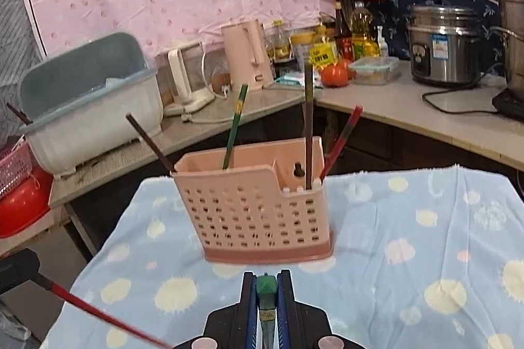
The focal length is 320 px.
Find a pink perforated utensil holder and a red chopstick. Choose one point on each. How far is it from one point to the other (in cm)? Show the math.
Pink perforated utensil holder: at (246, 218), depth ≈ 40.3 cm
Red chopstick: at (356, 113), depth ≈ 29.3 cm
Difference in the image plane ≈ 15.4 cm
Depth difference = 40.3 − 29.3 = 11.0 cm
Total distance = √(difference in the image plane² + depth difference²) = √(15.4² + 11.0²) = 18.9 cm
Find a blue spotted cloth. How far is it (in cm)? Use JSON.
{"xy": [443, 270], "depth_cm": 34.5}
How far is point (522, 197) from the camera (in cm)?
53.0
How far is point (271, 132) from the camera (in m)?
1.14
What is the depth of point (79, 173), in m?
0.74
